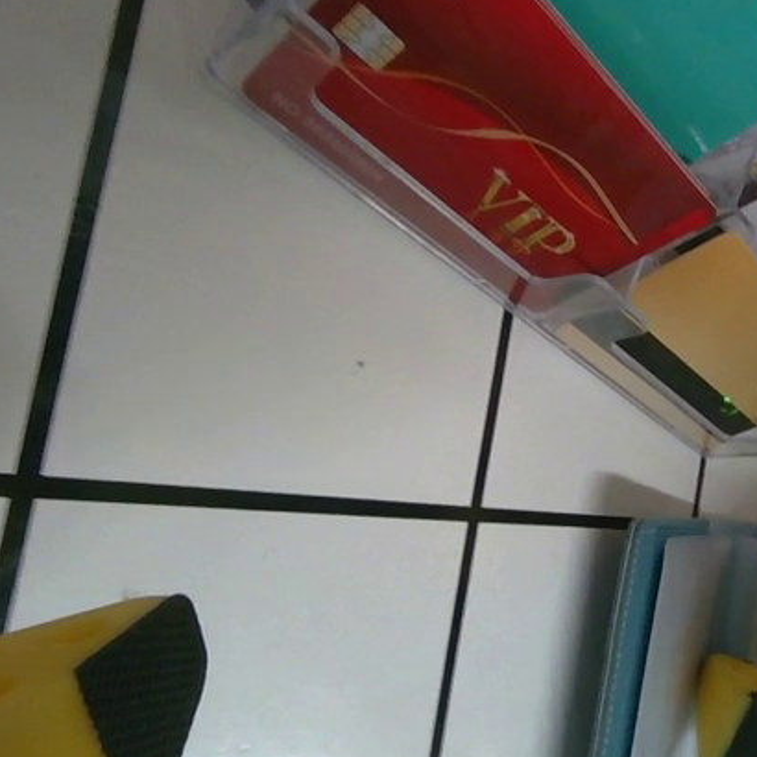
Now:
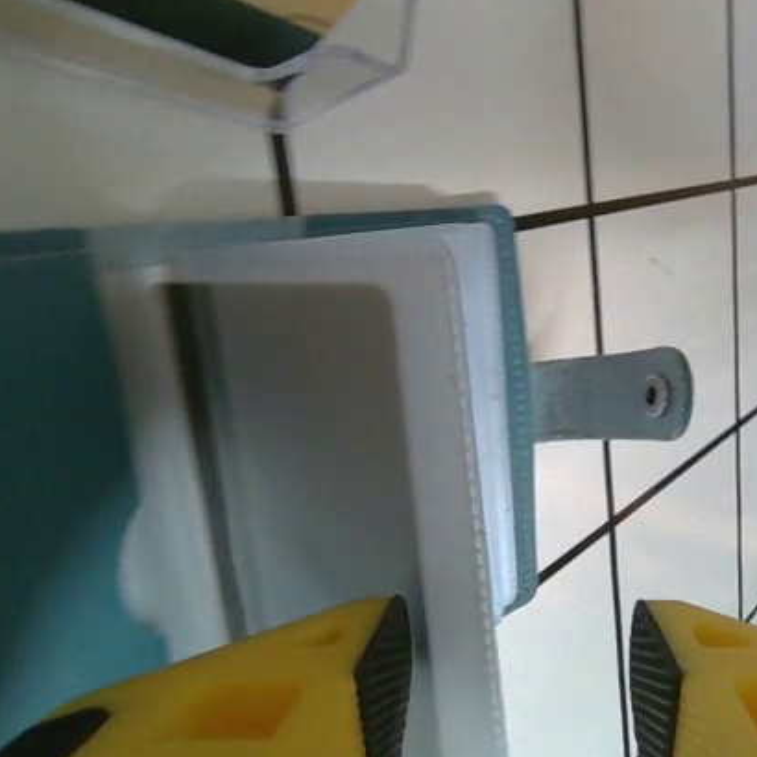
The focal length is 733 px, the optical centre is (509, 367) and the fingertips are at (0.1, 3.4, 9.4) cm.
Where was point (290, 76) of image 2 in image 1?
[730, 438]
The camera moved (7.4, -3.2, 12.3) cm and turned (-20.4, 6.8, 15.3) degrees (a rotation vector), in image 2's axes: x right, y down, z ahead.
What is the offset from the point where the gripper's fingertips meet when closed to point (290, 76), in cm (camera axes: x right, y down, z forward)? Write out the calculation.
Match in image 1: (730, 438)
Lens distortion: small
Without the rotation = (730, 438) rotated by (20.4, -6.8, -15.3) degrees = (621, 126)
Parallax in x = 621 − 290 = 331 px
Pixels from centre = 621 − 509 = 112 px
Depth = (focal length × move right − pixels from centre × move ahead) ÷ parallax = (733 × 7.4 − 112 × 12.3) ÷ 331 = (5424.2 − 1377.6) ÷ 331 = 4046.6 ÷ 331 = 12.2 cm
Right of the camera = (x − centre x) × depth ÷ focal length = (290 − 509) × 12.2 ÷ 733 = -3.6 cm
Down from the camera = (y − centre y) × depth ÷ focal length = (76 − 367) × 12.2 ÷ 733 = -4.8 cm
From the fingertips = (right, down, depth) − fingertips = (-3.6, -4.8, 12.2) − (0.1, 3.4, 9.4) = (-3.7, -8.2, 2.8) cm
Is that point where the fingertips would close? no
